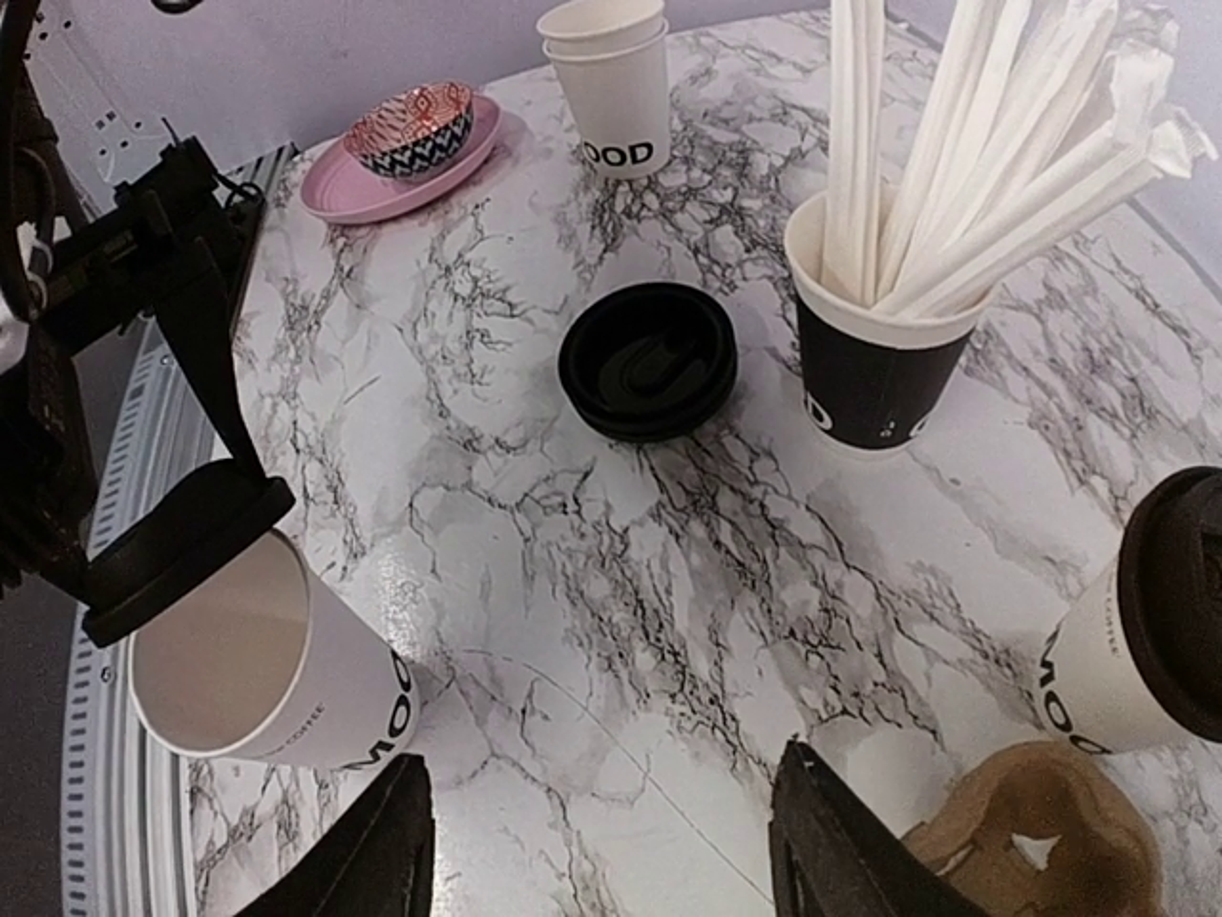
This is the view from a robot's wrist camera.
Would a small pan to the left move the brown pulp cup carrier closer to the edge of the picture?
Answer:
yes
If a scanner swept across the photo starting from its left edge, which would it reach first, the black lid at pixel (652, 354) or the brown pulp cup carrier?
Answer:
the black lid
